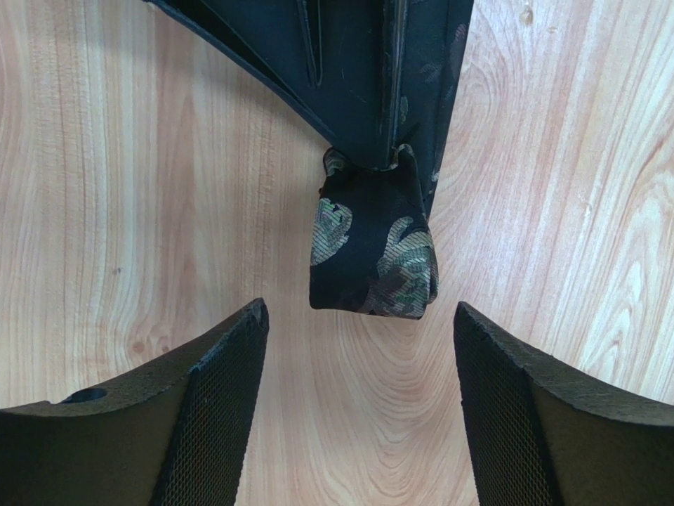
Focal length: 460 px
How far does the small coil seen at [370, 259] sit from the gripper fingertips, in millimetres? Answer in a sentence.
The Euclidean distance from the gripper fingertips to the small coil seen at [370, 259] is 28 millimetres.
